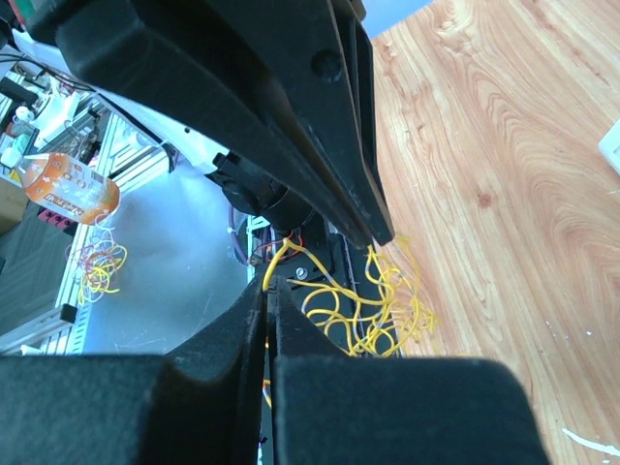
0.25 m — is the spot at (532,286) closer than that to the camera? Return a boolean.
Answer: false
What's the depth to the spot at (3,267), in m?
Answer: 3.319
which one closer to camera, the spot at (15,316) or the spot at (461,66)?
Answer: spot at (461,66)
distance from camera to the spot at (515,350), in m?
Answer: 0.329
